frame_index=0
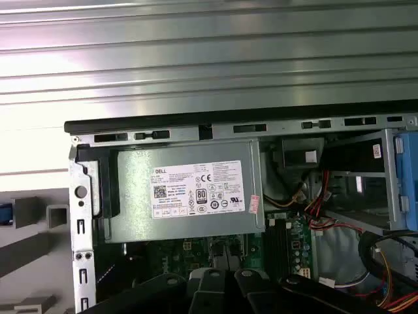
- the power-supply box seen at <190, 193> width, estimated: 0.077 m
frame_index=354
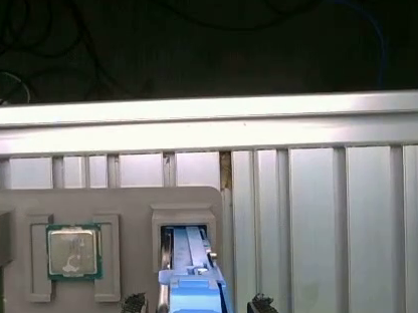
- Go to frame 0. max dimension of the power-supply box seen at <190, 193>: 0.118 m
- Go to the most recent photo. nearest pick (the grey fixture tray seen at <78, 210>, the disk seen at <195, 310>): The disk
